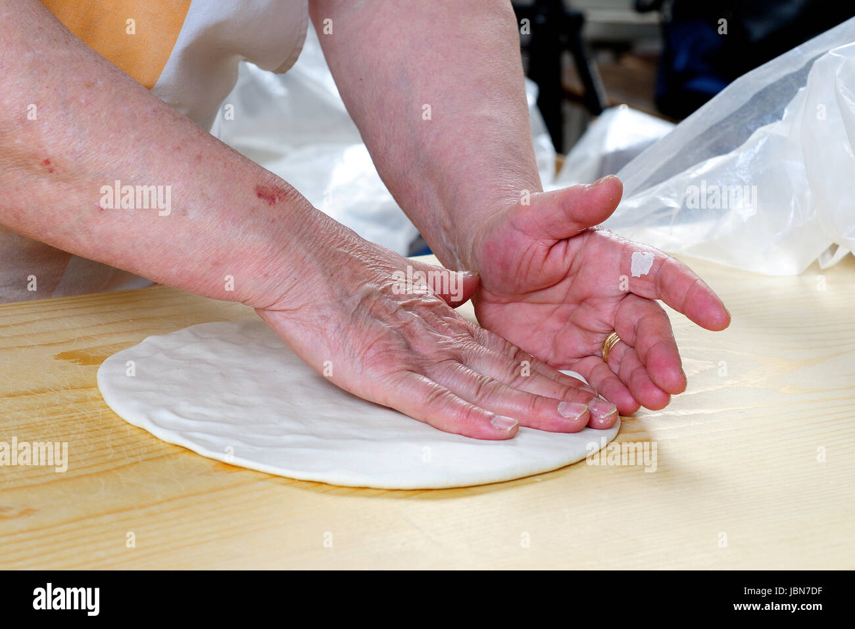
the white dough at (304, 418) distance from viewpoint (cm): 66.0
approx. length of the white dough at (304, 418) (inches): 10.2
